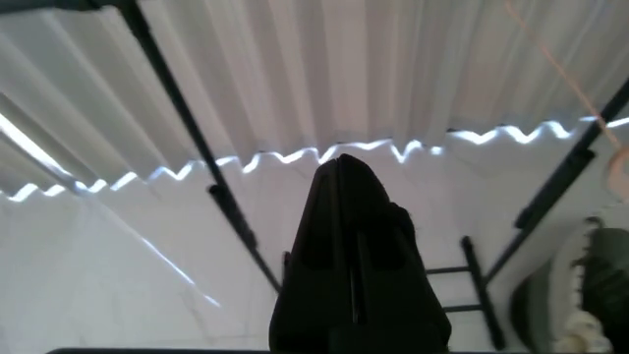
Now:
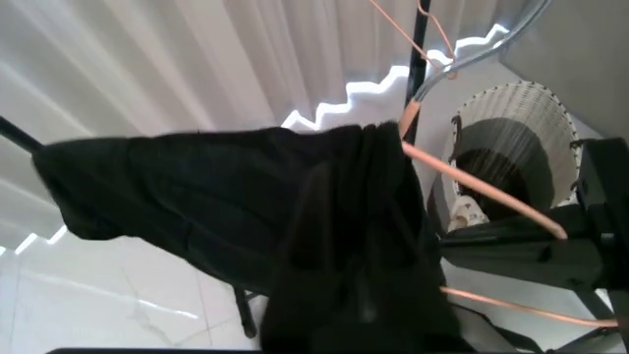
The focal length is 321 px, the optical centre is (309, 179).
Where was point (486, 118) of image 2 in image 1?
[623, 229]
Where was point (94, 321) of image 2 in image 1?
[148, 283]
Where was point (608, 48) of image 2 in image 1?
out of view
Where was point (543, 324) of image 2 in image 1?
out of view
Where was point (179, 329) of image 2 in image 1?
[218, 324]
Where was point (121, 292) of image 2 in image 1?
[178, 266]
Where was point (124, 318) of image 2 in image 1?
[173, 291]
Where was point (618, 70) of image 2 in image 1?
out of view
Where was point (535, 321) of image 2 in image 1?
out of view
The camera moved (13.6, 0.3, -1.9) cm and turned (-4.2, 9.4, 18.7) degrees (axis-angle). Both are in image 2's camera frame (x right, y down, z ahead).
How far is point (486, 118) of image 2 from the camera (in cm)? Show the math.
Same point in image 1: (623, 229)
Lens distortion: small
Without the rotation = (623, 229) rotated by (4.2, -9.4, -18.7) degrees = (531, 118)
Disparity in x = 531 - 486 = 45 px
Pixels from centre = 531 - 309 = 222 px
Depth = (focal length · move right - pixels from centre · move ahead) / disparity = (321 · 13.6 - 222 · (-1.9)) / 45 = (4365.6 - (-421.8)) / 45 = 4787.4 / 45 = 106.4 cm
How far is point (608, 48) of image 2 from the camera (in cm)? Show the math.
Same point in image 1: out of view, so can't triangulate
Depth ≈ 117.8 cm
